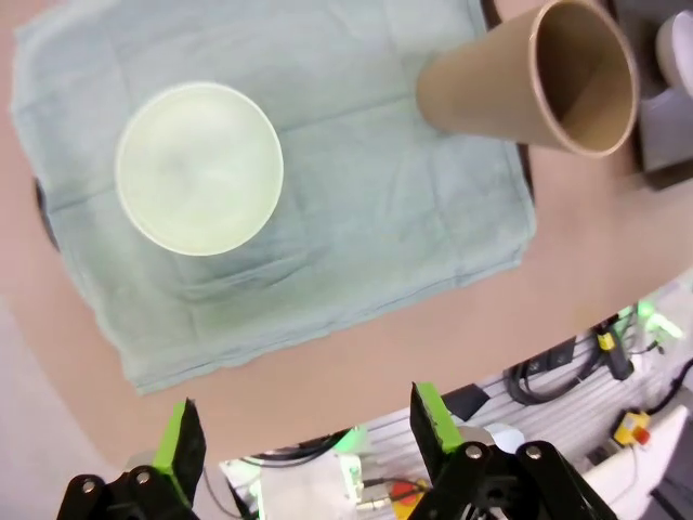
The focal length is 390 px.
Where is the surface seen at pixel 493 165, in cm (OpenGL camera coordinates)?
(13.7, 9.1, -32.2)

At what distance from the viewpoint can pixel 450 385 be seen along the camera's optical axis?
0.41 metres

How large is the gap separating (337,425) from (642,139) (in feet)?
1.52

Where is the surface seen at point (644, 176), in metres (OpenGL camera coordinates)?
(0.358, 0.107, -0.351)

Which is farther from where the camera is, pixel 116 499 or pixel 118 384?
pixel 118 384

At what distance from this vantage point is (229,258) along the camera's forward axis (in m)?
0.31

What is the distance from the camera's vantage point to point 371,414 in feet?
1.31

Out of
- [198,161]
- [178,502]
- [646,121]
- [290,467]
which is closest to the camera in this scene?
[178,502]

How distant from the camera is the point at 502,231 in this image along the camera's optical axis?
1.086 ft

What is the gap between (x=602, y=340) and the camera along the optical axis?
23.12 inches

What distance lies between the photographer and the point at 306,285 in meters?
0.33

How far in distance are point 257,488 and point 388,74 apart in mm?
591

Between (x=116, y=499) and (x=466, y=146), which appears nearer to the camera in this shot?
(x=116, y=499)

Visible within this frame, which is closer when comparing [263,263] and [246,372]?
[263,263]

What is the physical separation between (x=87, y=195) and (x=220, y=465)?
45.9 cm

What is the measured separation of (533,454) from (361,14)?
310mm

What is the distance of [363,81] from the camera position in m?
0.29

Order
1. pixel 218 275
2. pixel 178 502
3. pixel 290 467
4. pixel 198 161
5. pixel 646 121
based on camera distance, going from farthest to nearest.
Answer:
pixel 290 467 > pixel 646 121 > pixel 218 275 > pixel 198 161 > pixel 178 502

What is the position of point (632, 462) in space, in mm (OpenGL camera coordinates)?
(735, -484, -694)

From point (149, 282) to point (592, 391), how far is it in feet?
2.70

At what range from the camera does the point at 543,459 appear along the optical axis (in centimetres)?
8.5

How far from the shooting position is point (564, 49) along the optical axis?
195 millimetres

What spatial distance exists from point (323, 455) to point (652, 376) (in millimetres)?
820
